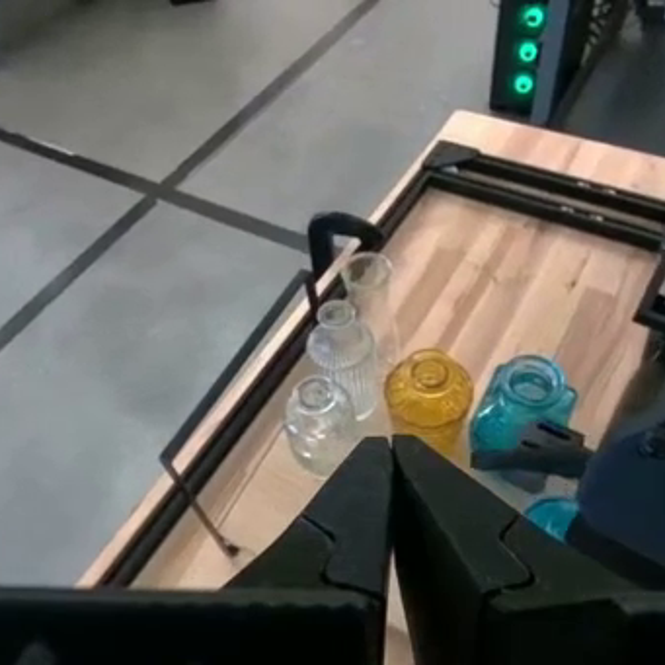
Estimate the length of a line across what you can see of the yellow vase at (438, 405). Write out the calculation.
True span: about 6.6 cm
Endpoints: (387, 400), (468, 409)
Apparent span = sqrt((468 - 387)^2 + (409 - 400)^2) = 81 px
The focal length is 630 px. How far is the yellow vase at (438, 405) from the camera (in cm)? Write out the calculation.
Depth = focal length * true span / apparent span = 630 * 6.6 / 81 = 51.3 cm
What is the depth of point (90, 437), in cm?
168.4
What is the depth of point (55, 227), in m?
2.244
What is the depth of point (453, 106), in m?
2.515
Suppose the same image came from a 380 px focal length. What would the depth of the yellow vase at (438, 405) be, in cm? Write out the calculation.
Depth = focal length * true span / apparent span = 380 * 6.6 / 81 = 31.0 cm
